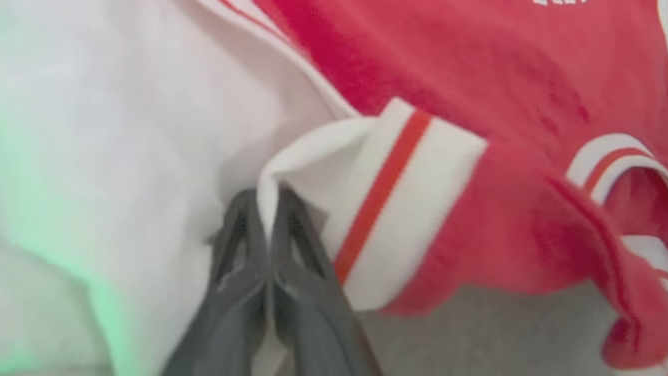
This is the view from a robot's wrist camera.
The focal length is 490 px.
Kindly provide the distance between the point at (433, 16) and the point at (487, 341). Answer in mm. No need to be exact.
Somewhere around 95 millimetres.
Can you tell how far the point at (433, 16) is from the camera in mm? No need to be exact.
I'd say 150 millimetres.
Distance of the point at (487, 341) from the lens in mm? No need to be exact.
It's 148 millimetres away.
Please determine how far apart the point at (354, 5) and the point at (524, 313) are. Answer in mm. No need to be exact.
Close to 106 millimetres.
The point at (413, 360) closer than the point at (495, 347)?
yes
